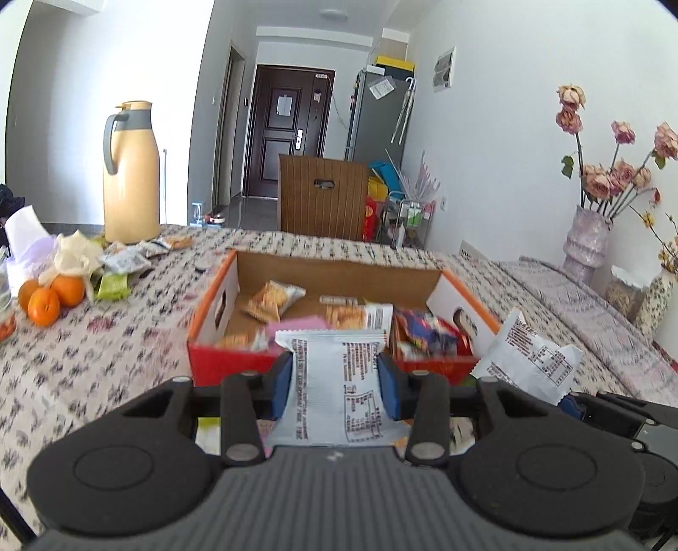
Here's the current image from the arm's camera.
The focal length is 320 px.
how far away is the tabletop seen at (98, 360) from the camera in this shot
10.6 inches
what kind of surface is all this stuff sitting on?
It's on a table with a floral-patterned cover, inside a home.
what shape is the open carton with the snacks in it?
It's a rectangular box with an open top.
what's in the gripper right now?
a white packet with printed text
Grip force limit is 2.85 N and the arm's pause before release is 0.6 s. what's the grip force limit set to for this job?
2.85 N
